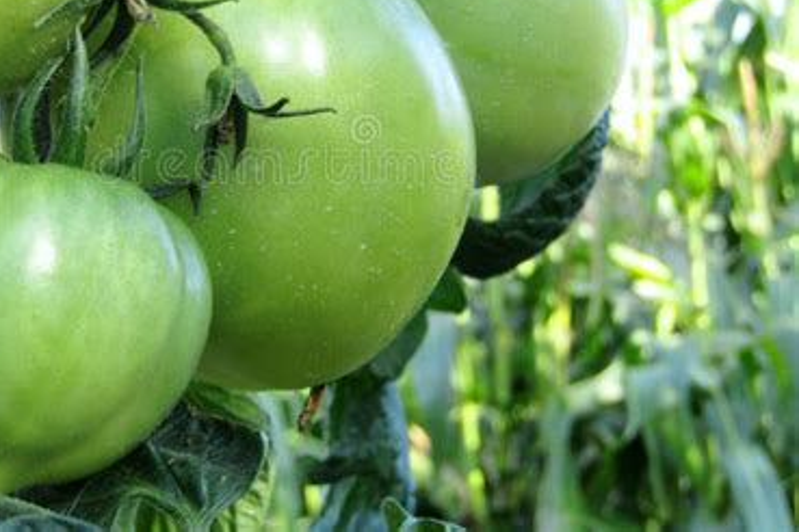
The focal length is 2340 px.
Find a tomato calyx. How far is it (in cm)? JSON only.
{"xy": [70, 113], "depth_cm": 37.2}
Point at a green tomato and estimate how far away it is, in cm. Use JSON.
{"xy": [315, 174], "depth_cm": 39.4}
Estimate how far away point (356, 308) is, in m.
0.403
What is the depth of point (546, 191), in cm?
55.3
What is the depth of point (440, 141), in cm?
40.5
